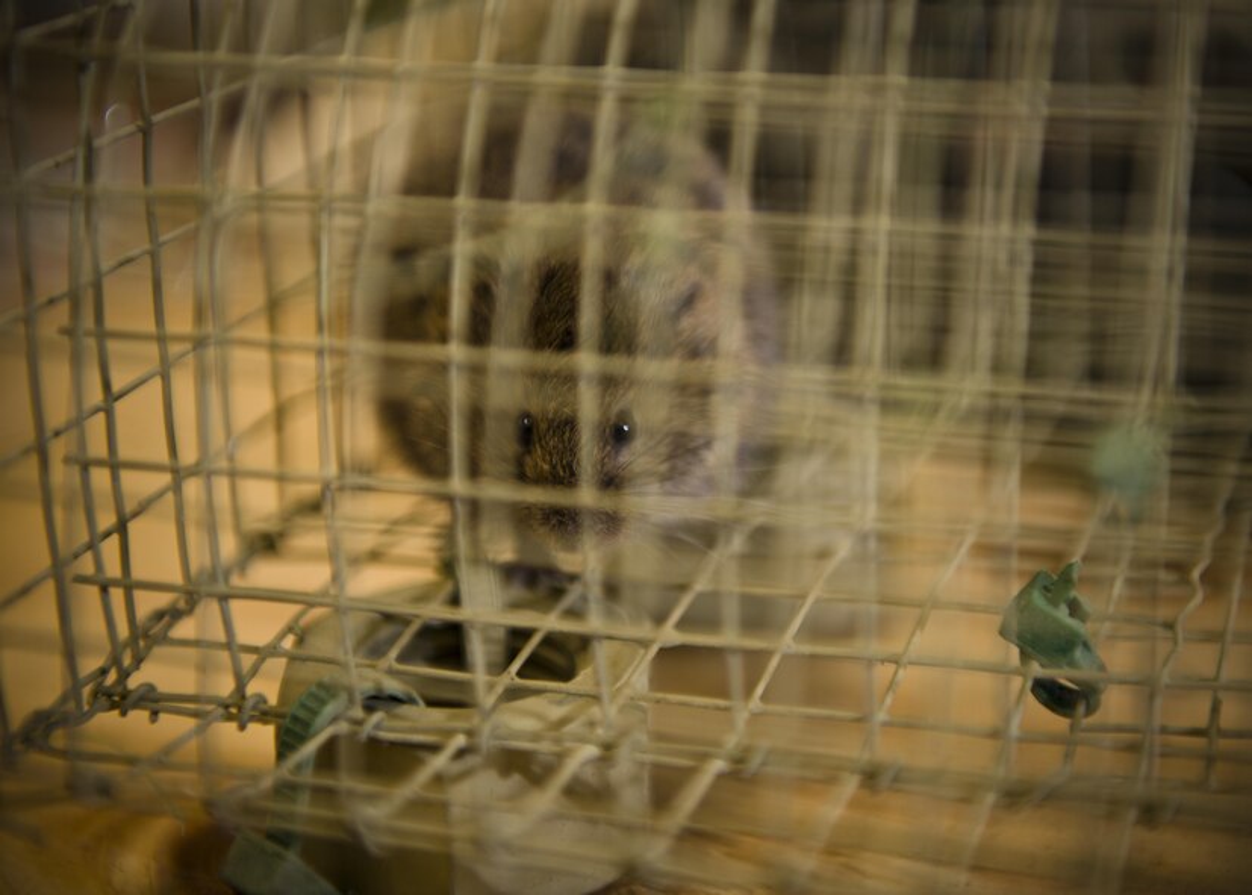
Input: Let me know the depth of the vole.
Output: about 23.9 centimetres
Input: What's the distance to the point at 29,548 from the camera position?
Output: about 29.6 centimetres
Input: How far does the point at 615,270 lie from the point of view of this shot?
Output: about 23.9 centimetres
Input: What is the depth value of the point at 721,311?
Output: about 25.8 centimetres
Input: What's the straight distance from the vole at pixel 539,309 over to the point at 965,473?
Output: about 11.1 centimetres
Input: How far apart are the point at 721,311 and the point at 615,270 in real space, point to point?
Output: about 2.3 centimetres
